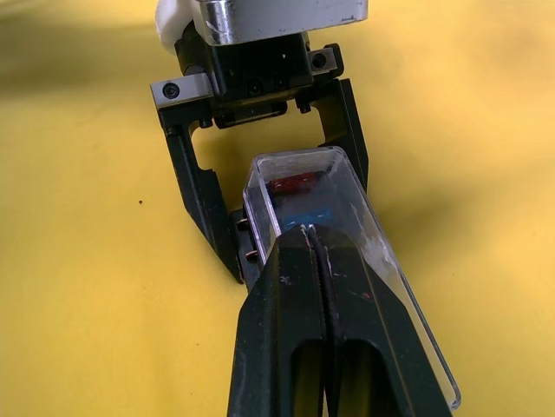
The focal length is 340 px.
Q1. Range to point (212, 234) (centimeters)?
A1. around 13.8cm

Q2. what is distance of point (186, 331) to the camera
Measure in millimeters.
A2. around 136mm

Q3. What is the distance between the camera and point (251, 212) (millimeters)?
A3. around 127mm

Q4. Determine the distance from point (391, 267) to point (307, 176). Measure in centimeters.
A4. around 4.6cm

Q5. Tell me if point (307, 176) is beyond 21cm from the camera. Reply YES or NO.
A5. NO

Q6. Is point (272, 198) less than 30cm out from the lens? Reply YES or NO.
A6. YES

